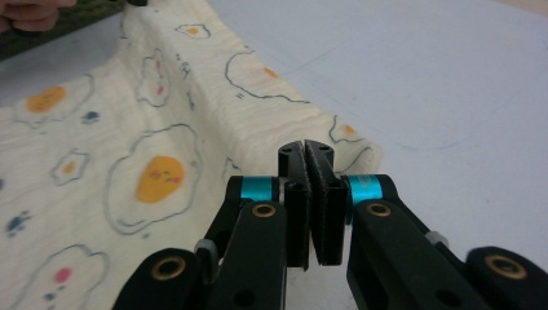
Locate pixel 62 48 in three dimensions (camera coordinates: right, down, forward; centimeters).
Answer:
(-25.1, -12.7, 33.2)

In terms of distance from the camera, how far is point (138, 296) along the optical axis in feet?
0.16

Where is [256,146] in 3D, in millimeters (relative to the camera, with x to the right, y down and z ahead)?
(-11, -5, 184)

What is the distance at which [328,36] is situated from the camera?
270mm

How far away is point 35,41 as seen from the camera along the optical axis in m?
0.34

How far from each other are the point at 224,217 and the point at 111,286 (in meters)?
0.12

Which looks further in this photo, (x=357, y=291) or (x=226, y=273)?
(x=357, y=291)

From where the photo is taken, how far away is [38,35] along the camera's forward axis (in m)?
0.28

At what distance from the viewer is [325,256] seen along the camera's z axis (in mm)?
80

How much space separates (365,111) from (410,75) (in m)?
0.05

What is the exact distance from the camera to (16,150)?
23.4cm

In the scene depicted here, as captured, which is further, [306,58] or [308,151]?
[306,58]

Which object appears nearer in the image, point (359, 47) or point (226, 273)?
point (226, 273)

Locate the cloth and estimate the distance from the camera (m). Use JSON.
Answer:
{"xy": [160, 129], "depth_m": 0.224}

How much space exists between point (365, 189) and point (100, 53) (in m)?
0.34

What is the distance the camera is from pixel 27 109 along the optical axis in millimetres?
268

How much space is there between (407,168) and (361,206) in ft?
0.39

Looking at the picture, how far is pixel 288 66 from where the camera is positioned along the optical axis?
25.0cm
